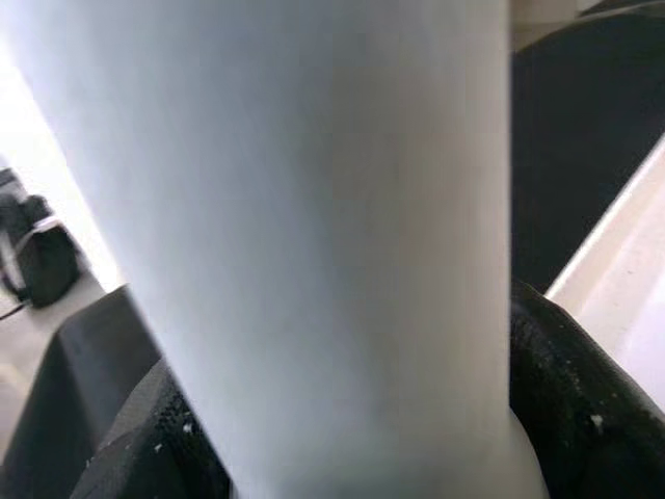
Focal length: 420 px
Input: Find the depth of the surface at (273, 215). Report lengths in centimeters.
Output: ~5.4 cm.
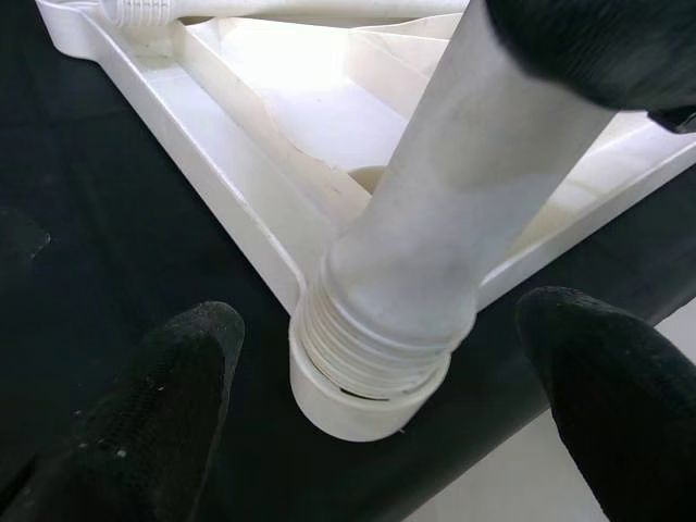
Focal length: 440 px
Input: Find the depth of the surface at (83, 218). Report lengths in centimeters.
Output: ~23.1 cm.
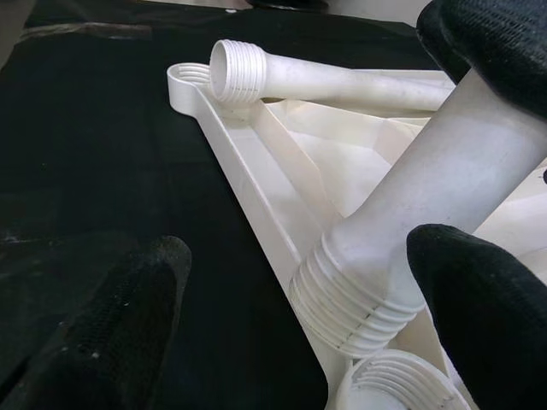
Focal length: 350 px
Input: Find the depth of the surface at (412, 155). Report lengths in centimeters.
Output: ~11.9 cm.
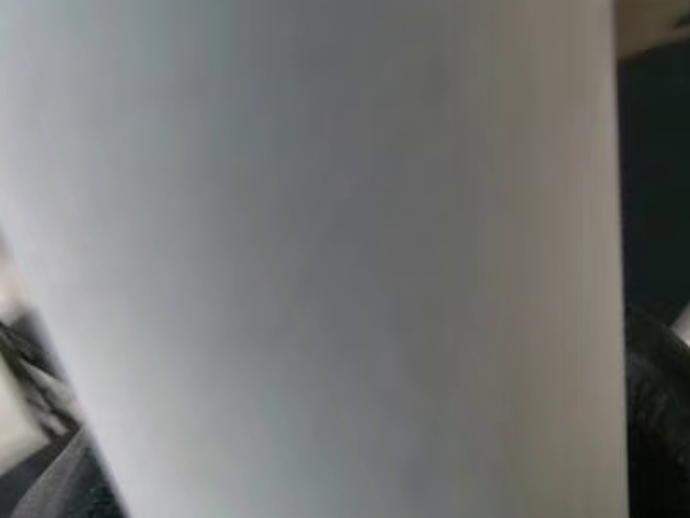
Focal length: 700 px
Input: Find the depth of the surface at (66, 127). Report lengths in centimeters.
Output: ~5.1 cm.
